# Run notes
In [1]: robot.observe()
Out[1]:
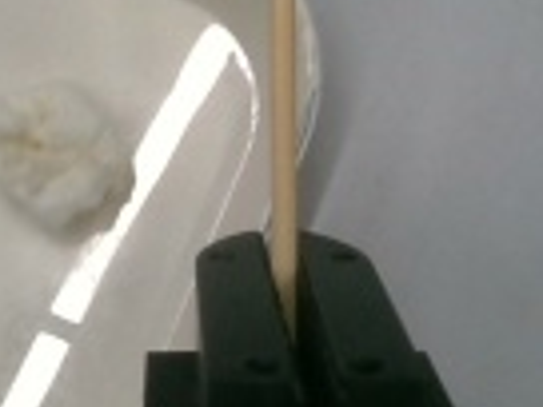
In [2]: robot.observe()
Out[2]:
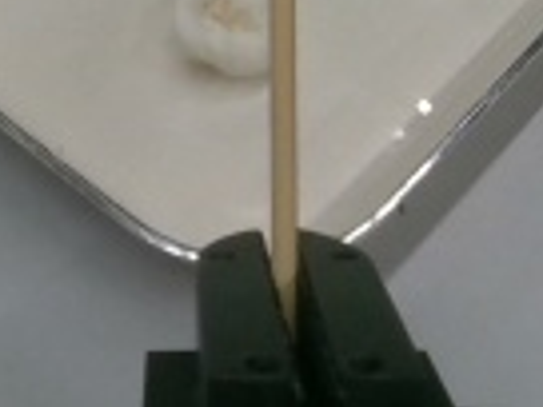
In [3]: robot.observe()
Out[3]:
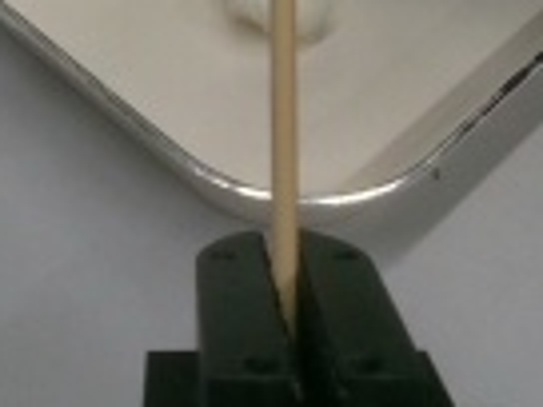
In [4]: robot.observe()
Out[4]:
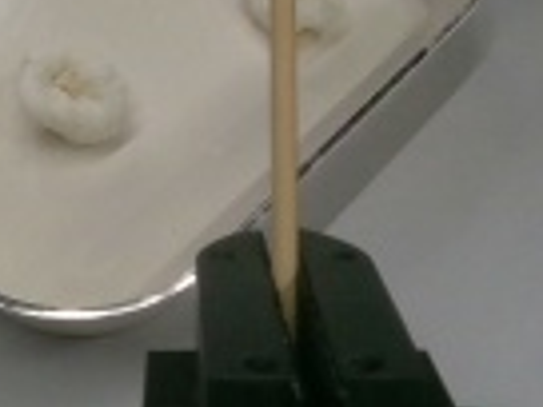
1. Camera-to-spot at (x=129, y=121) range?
18.7 cm.
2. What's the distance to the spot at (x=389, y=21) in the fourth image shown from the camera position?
Estimated at 21.9 cm.
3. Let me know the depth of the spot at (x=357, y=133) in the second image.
Close to 17.5 cm.
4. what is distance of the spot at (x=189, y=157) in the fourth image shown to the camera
It's roughly 18.3 cm from the lens.
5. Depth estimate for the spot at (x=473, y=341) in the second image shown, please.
Depth: 15.6 cm.
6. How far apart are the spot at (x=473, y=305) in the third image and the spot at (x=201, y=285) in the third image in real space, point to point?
About 7.9 cm.
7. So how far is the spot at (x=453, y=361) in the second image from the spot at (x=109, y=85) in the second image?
Estimated: 8.6 cm.
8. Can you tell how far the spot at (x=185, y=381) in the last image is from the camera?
8.3 cm, roughly.
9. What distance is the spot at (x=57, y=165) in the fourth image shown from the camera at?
Somewhere near 17.7 cm.
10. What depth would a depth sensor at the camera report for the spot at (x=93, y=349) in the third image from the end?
14.8 cm, roughly.
